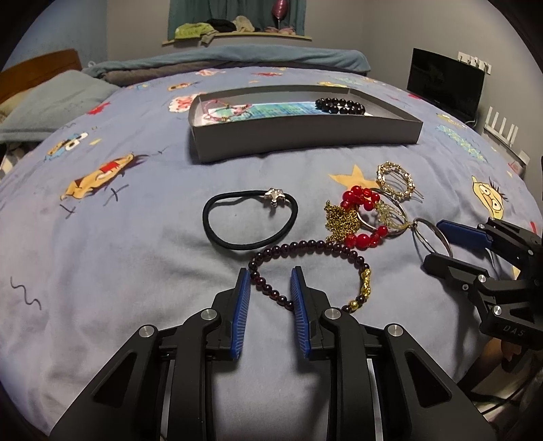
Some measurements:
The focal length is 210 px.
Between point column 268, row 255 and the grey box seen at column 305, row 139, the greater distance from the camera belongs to the grey box seen at column 305, row 139.
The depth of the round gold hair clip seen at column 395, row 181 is 166 millimetres.
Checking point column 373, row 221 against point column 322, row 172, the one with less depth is point column 373, row 221.
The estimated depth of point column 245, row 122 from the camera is 159 millimetres.
